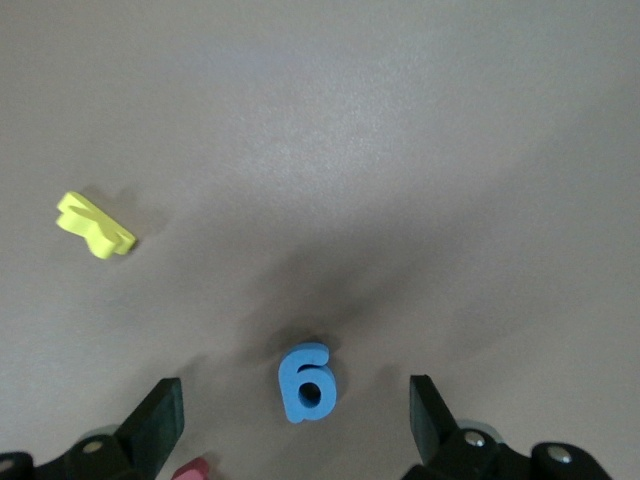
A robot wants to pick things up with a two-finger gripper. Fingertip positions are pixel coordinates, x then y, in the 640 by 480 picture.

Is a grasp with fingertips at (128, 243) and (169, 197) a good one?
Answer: No

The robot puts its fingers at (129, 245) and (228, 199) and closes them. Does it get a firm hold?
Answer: No

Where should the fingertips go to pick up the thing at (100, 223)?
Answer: [[77, 253], [122, 193]]

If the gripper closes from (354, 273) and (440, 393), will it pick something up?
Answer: No

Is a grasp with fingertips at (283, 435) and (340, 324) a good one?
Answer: Yes

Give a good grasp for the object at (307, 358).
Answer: [[256, 383], [359, 375]]

